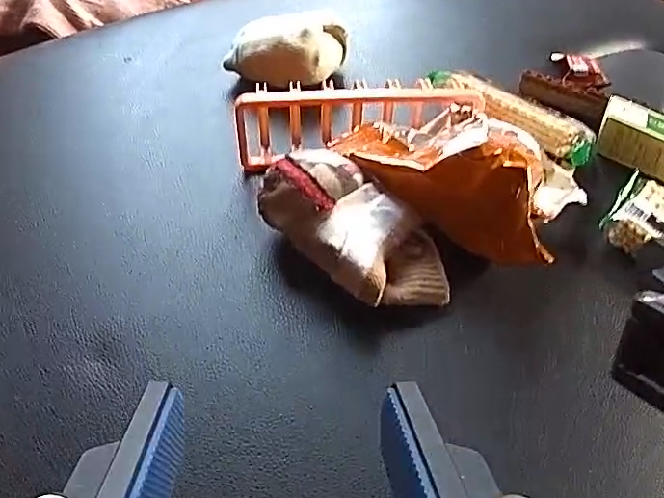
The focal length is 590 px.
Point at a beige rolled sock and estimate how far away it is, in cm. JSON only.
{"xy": [293, 48], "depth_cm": 36.8}
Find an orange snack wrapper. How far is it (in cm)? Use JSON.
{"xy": [467, 182], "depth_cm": 26.4}
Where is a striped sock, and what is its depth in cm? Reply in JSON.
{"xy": [352, 230], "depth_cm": 26.6}
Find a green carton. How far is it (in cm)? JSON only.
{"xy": [650, 142], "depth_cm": 31.9}
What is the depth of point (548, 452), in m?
0.221
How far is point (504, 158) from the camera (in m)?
0.256
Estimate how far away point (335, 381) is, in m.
0.251
